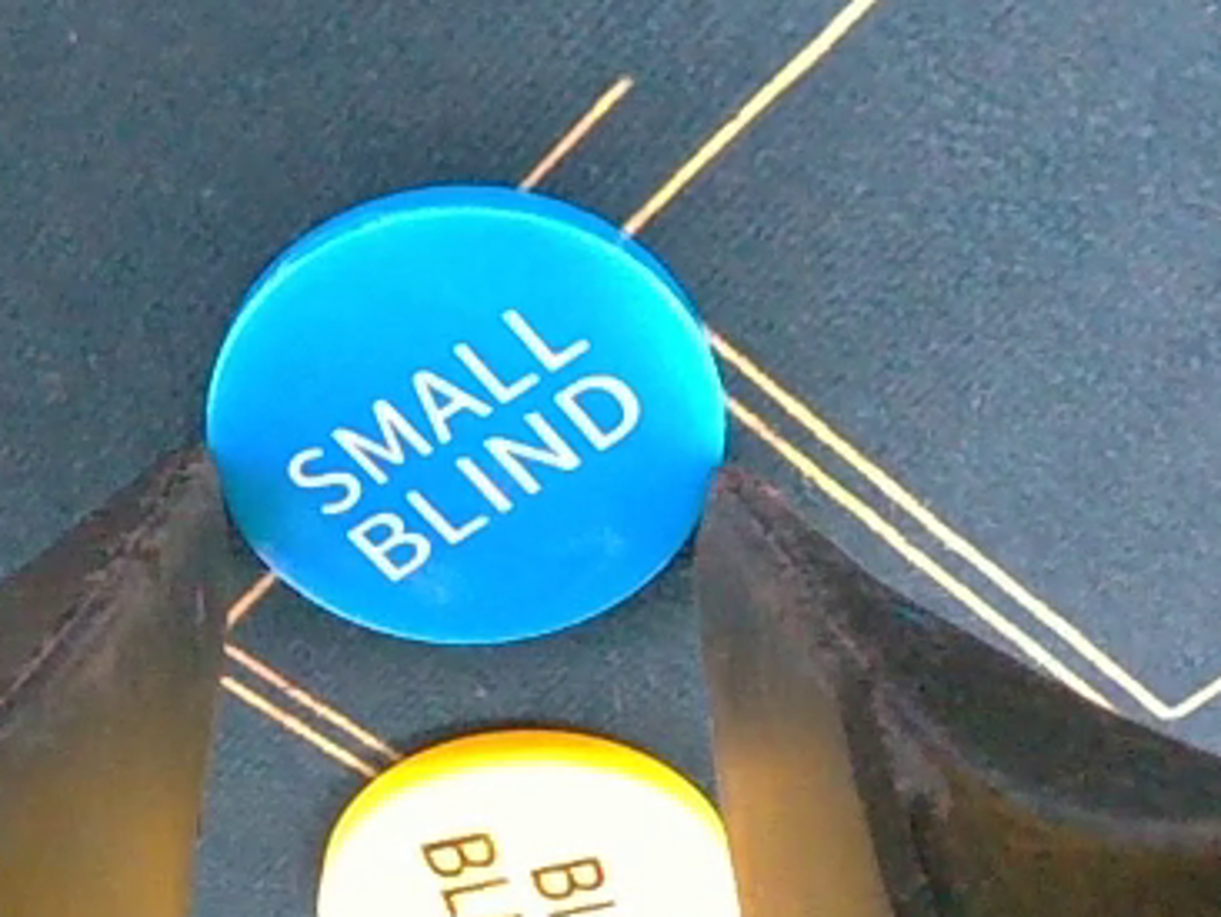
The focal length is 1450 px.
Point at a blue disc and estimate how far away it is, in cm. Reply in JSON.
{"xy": [465, 405], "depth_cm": 13.6}
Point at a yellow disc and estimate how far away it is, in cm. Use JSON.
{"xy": [525, 898], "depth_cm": 17.0}
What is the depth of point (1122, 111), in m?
0.129
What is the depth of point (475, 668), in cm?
16.0
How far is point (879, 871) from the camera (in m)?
0.085
